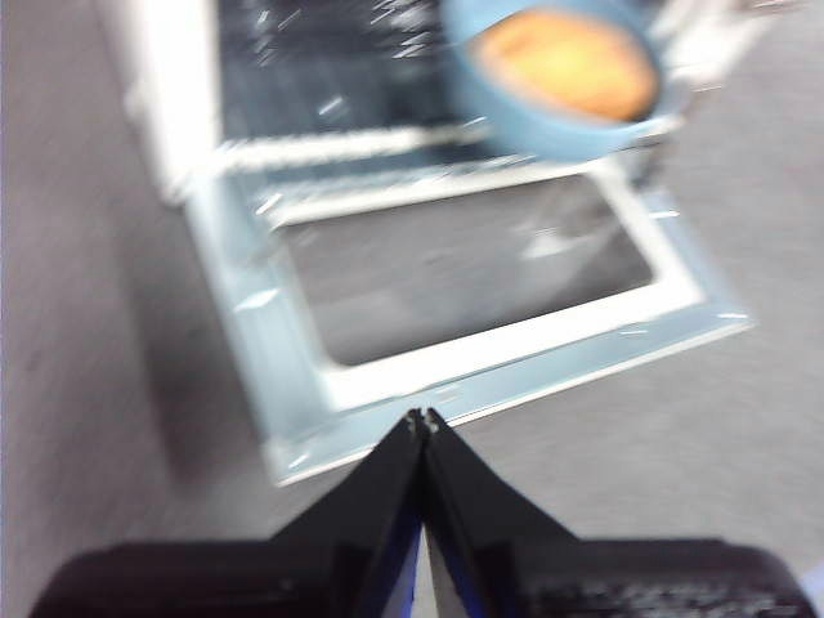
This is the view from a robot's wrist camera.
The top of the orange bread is 11.2 cm above the floor.
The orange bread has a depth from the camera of 33.3 cm.
